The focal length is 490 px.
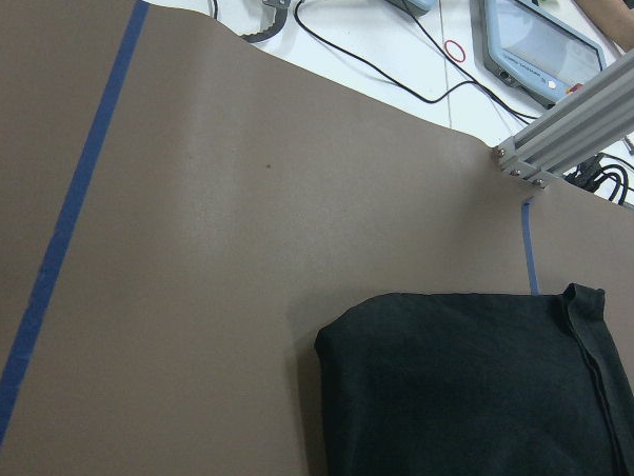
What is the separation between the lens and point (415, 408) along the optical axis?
344 mm

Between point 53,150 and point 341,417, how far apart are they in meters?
0.25

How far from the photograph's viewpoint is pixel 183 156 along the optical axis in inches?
13.82

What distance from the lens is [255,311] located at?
33.0 cm

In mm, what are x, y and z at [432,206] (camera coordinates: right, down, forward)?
(105, -28, 446)

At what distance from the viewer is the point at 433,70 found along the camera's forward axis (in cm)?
72.3

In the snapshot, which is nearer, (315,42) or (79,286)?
(79,286)

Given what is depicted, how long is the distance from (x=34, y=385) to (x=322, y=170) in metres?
0.25

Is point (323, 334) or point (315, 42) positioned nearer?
point (323, 334)

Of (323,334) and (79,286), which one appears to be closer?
(79,286)

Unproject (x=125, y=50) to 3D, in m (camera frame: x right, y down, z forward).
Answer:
(-0.141, -0.139, 0.365)

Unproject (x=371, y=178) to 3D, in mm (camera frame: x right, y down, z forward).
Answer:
(47, -52, 426)

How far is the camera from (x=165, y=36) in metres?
0.39

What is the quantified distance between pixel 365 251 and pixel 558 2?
95.7 cm

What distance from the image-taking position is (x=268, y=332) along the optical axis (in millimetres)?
329

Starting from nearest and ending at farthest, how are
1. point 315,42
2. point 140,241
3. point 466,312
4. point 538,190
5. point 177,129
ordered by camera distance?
point 140,241
point 177,129
point 466,312
point 538,190
point 315,42

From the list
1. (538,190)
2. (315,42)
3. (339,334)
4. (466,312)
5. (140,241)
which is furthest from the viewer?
(315,42)

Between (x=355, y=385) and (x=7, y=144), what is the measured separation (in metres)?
0.27

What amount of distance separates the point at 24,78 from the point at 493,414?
409 millimetres

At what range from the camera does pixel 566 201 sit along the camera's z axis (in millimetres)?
546

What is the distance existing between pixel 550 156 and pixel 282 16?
1.132ft

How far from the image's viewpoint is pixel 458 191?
1.546 ft

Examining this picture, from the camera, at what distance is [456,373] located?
37.3 centimetres
